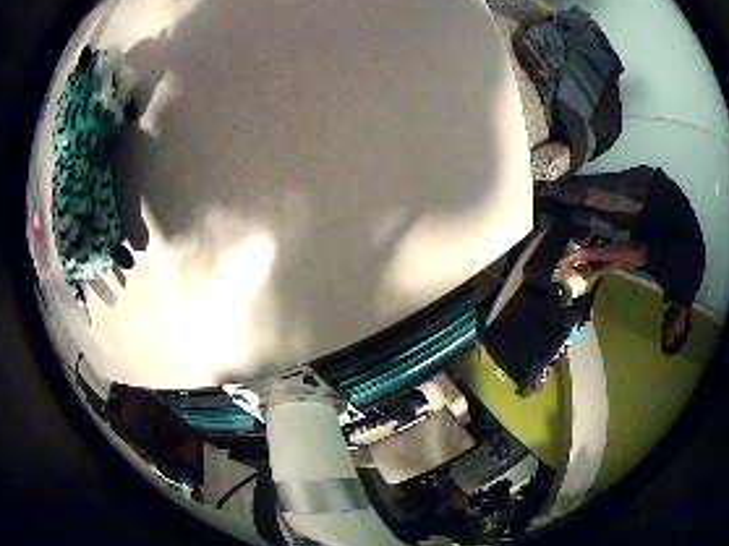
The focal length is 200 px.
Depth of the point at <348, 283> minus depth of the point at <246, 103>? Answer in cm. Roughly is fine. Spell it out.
seven centimetres

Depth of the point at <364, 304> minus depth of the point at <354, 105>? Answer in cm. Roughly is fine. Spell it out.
seven centimetres

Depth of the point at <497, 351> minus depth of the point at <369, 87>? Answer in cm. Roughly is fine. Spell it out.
sixty-four centimetres

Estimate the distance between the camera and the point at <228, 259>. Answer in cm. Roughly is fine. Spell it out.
twelve centimetres

